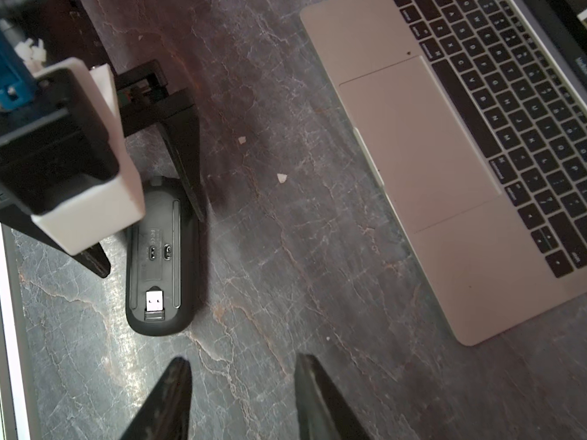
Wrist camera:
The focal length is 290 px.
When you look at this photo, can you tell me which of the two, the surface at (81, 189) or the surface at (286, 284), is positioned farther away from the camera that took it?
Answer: surface at (286, 284)
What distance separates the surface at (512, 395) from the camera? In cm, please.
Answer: 25.7
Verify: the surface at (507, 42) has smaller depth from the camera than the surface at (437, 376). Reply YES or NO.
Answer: NO
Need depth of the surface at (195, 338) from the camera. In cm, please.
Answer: 22.3
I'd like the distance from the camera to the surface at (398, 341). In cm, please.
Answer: 25.0
